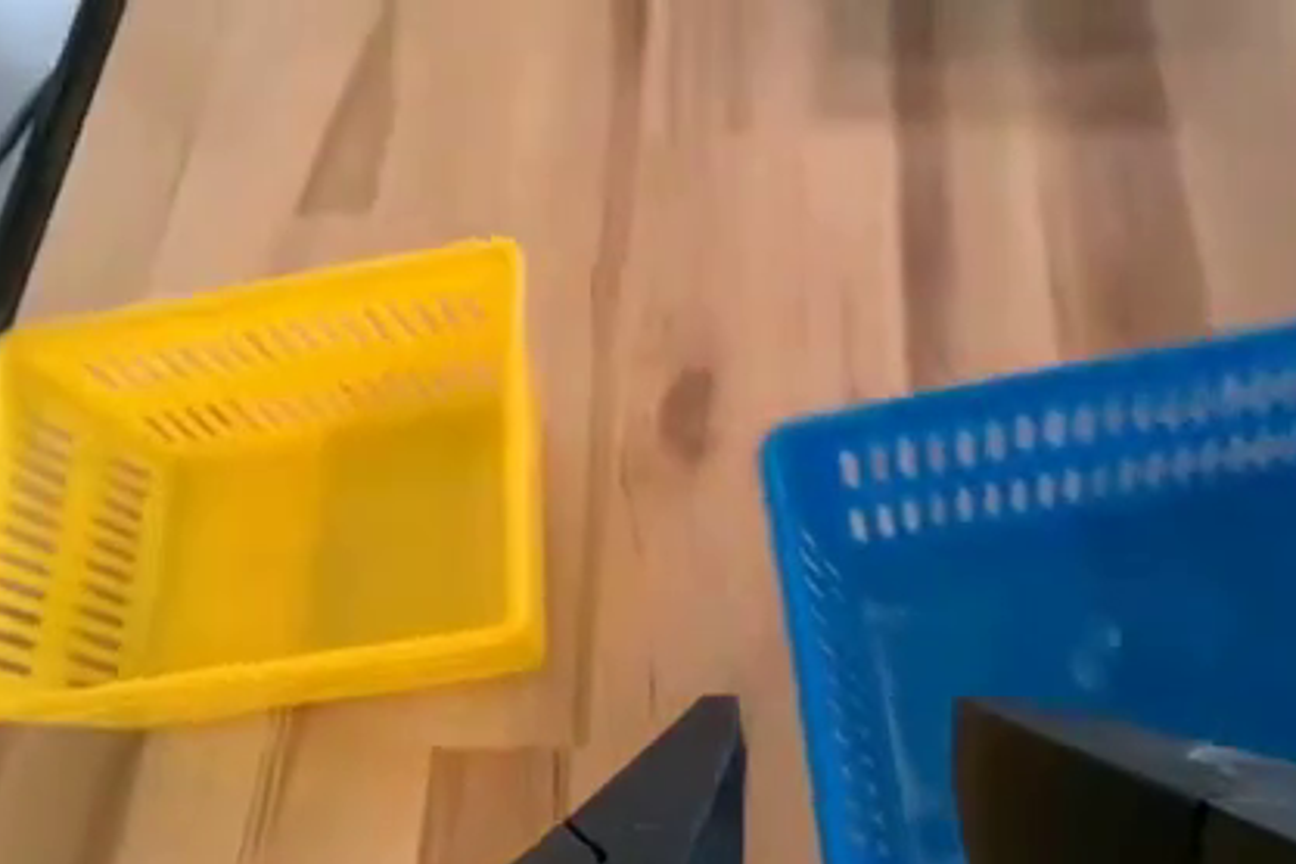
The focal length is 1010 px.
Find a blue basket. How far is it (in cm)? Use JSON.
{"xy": [1207, 542], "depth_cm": 26.3}
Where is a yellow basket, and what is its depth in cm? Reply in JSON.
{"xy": [247, 523], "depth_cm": 30.5}
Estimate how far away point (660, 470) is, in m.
0.294
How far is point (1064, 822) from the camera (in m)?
0.077
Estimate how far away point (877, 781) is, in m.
0.251
